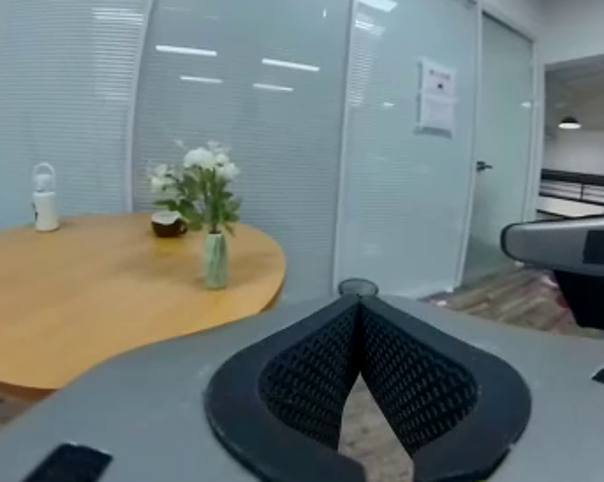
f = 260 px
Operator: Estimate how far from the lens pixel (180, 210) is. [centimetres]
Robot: Measured from the camera, pixel (180, 210) is 57.5 cm away.
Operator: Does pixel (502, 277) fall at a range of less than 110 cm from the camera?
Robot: No
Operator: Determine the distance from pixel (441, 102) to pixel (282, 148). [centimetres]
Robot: Going straight from pixel (441, 102) to pixel (282, 148) covers 113.6 cm.
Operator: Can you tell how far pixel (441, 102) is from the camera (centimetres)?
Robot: Along the camera's viewing axis, pixel (441, 102) is 145.6 cm out.
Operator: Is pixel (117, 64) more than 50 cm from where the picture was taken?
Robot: Yes
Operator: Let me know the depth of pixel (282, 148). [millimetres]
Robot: Pixel (282, 148) sits 1320 mm from the camera.
